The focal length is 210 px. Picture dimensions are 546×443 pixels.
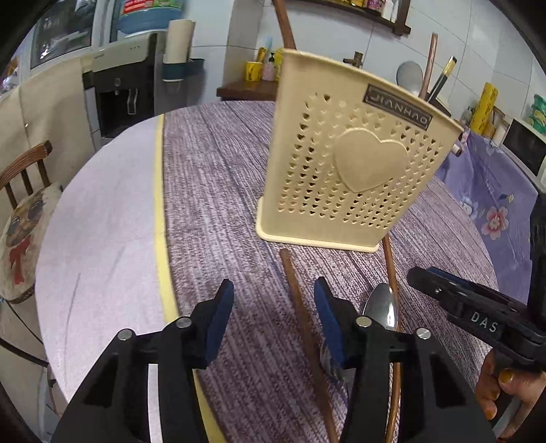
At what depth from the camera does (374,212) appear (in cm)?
16.2

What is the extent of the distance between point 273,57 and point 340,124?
104.0 centimetres

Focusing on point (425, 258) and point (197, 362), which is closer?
point (197, 362)

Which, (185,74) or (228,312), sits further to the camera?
(185,74)

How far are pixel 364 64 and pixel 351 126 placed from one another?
1.137 m

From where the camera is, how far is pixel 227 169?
253mm

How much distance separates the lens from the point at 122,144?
0.867ft

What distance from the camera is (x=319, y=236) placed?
18.7 centimetres

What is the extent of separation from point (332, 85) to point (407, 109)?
49mm

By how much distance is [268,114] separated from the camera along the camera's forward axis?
0.437 meters

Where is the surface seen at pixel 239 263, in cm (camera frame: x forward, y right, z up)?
(16.8, -2.8, -2.9)

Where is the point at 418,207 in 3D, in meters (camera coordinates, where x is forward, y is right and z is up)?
(0.286, 0.240, 0.035)

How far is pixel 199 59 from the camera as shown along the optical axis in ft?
1.802

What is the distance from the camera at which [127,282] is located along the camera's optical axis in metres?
0.134

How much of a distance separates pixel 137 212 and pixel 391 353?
23.0 cm

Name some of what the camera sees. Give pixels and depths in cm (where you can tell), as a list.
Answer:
- water dispenser [126,89]
- cat cushion [20,218]
- purple floral cloth [495,191]
- cream perforated utensil holder [355,164]: 12.6 cm

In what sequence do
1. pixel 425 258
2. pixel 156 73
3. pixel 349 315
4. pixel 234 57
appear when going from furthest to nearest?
pixel 234 57 → pixel 156 73 → pixel 425 258 → pixel 349 315

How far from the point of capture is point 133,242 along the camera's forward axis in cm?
15.8
